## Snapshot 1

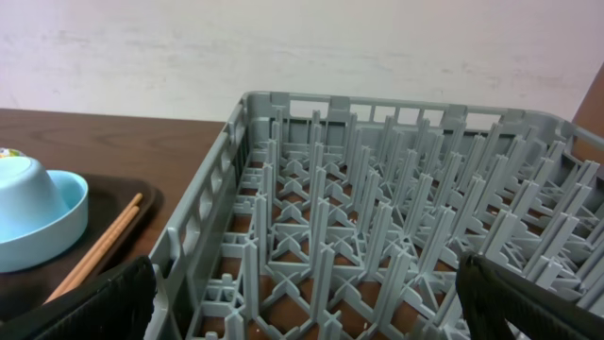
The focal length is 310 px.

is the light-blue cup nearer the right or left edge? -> Left.
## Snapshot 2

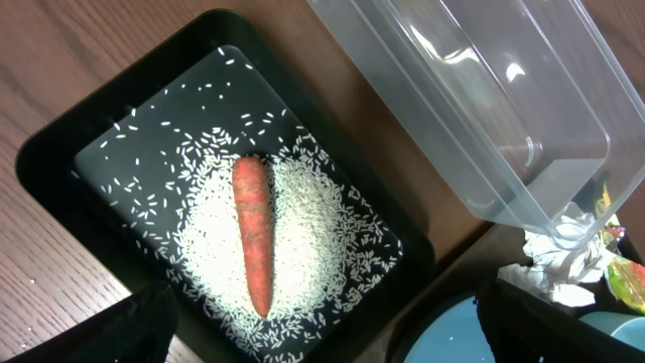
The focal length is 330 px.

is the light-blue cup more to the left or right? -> Right.
